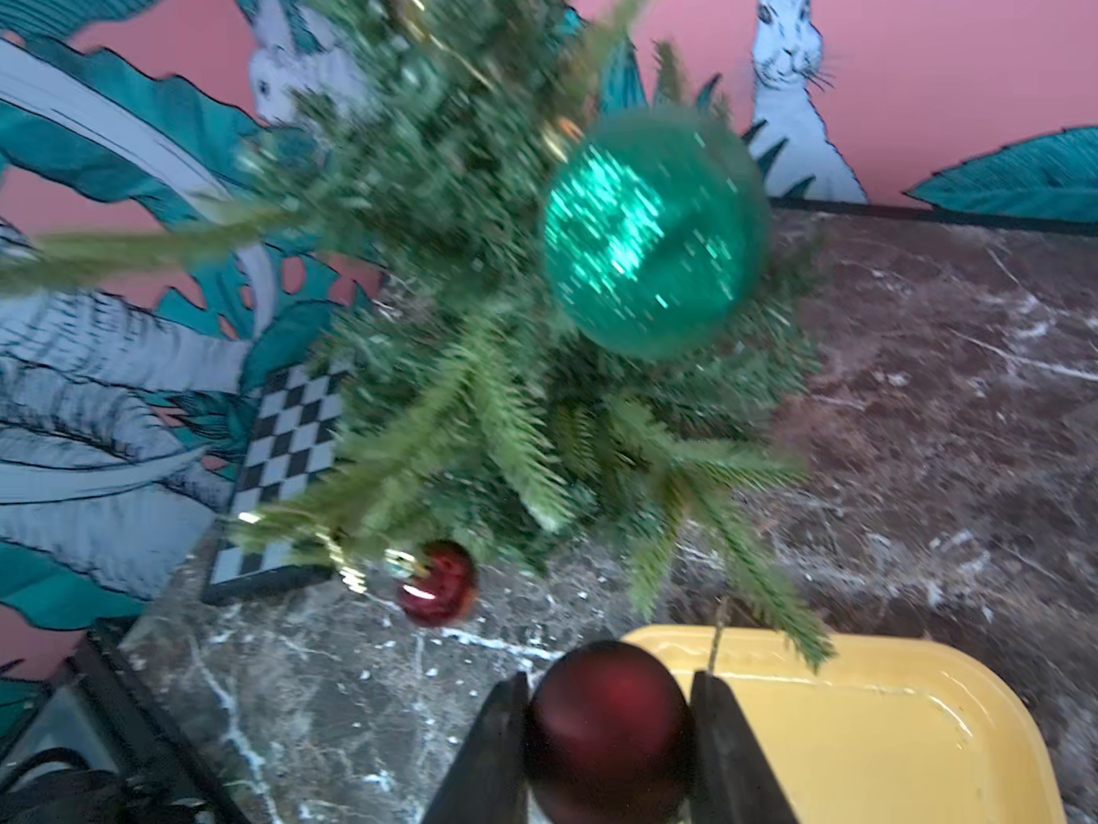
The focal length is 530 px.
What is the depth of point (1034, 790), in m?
0.262
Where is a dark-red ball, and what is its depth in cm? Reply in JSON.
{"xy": [610, 717], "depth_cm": 8.2}
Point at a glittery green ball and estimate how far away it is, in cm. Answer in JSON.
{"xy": [657, 215], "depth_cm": 11.1}
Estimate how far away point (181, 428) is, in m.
0.644
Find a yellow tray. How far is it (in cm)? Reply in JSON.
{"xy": [901, 743], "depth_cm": 32.3}
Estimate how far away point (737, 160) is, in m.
0.117
